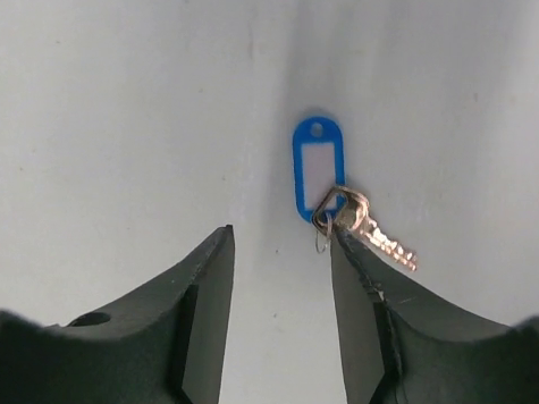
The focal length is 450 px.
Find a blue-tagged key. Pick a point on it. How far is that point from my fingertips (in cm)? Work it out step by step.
Where the fingertips would meet: pixel (281, 236), depth ≈ 14.9 cm
Blue-tagged key: pixel (319, 169), depth ≈ 20.1 cm
Ahead = object depth - fingertip depth = 20.1 - 14.9 = 5.2 cm
Right of the fingertips ≈ 1.7 cm
Down from the fingertips ≈ -2.4 cm
Total distance = √(ahead² + right² + down²) = √(5.2² + 1.7² + (-2.4)²) = 6.0 cm
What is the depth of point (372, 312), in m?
0.080
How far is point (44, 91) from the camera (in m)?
0.214
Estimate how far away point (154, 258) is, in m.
0.224
